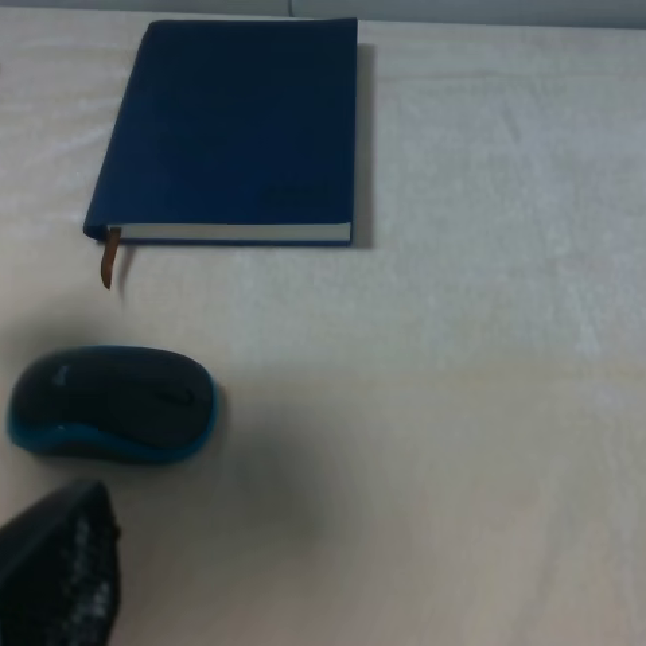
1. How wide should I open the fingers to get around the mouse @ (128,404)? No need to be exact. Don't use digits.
five centimetres
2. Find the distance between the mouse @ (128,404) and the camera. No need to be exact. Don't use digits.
thirty-eight centimetres
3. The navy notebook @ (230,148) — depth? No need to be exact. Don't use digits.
fifty-two centimetres
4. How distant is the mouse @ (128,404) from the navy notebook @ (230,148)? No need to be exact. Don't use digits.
twenty-one centimetres
